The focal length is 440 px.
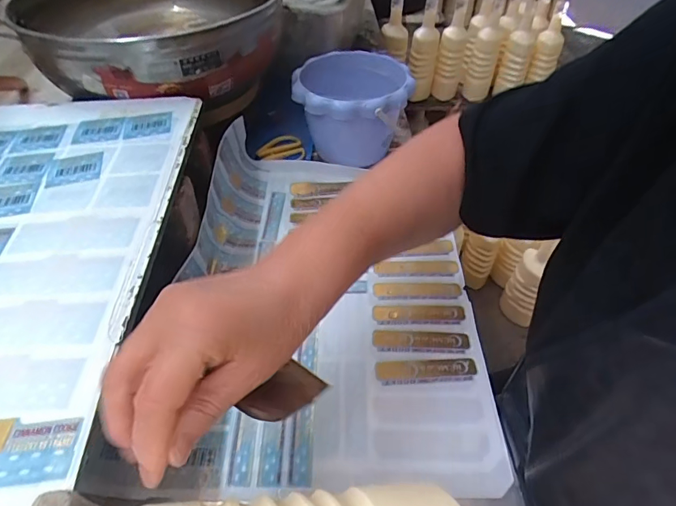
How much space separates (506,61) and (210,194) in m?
1.103

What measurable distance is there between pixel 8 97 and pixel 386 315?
691mm

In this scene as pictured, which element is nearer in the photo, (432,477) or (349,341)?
(432,477)

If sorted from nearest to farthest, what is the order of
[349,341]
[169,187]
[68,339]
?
[68,339], [169,187], [349,341]

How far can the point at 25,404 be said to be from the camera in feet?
0.864

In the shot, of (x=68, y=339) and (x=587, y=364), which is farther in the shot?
(x=68, y=339)

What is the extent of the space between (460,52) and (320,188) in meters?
0.954

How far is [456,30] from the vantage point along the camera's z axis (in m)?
1.215

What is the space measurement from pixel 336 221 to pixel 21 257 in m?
0.245

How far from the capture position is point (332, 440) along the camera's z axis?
0.367 m

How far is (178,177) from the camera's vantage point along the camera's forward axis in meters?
0.407

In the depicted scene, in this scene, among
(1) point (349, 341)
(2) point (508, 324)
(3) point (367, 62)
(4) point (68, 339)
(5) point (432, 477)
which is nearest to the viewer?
(4) point (68, 339)

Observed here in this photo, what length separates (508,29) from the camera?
1.304 m

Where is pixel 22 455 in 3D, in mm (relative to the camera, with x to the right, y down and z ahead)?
(-171, 110, 245)

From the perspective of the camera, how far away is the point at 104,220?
1.186 feet

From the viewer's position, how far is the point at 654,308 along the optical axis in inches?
8.67

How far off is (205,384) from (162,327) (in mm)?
38

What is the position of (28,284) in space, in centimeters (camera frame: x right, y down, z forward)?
(-22.2, 2.3, 32.3)

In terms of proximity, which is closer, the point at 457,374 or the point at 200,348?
the point at 200,348

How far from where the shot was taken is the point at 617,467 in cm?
22.1

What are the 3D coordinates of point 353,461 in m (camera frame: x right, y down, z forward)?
(0.013, 0.168, 0.359)

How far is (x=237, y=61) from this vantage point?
1.710 feet

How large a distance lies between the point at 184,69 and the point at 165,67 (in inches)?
0.75
